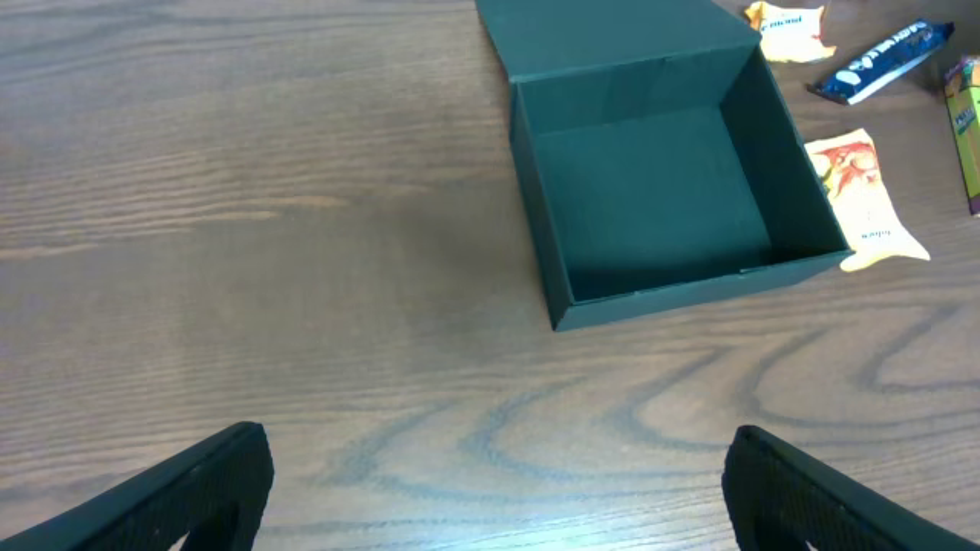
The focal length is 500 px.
Sliding the lid over to the yellow packet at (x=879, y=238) would move it in the image in this vertical direction: down.
The lid, compared to the yellow packet, appears on the left side in the image.
